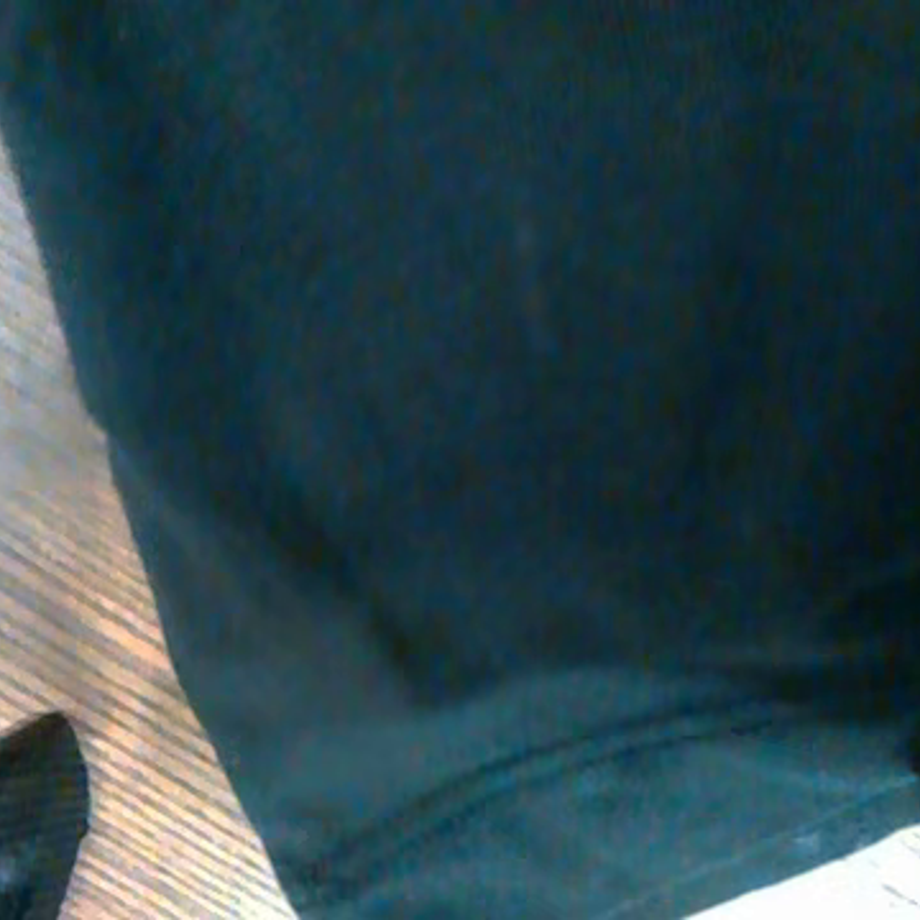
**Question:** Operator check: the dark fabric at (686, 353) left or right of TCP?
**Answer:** right

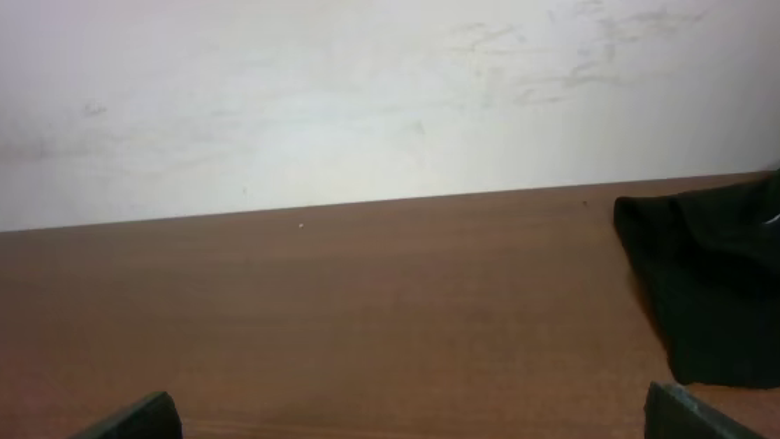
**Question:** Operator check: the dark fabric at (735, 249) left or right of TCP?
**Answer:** right

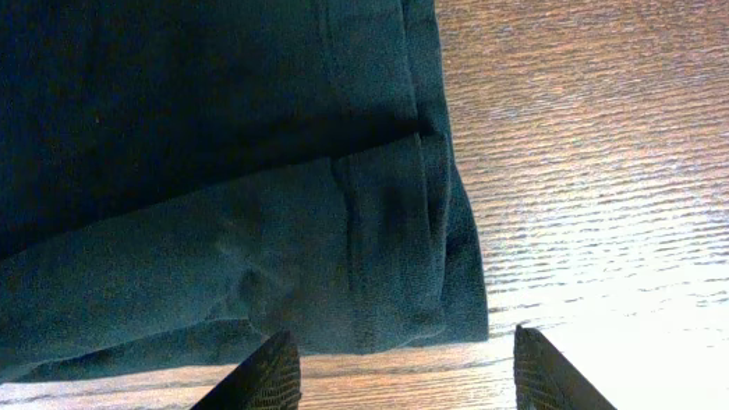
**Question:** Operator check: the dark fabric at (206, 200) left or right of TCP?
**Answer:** left

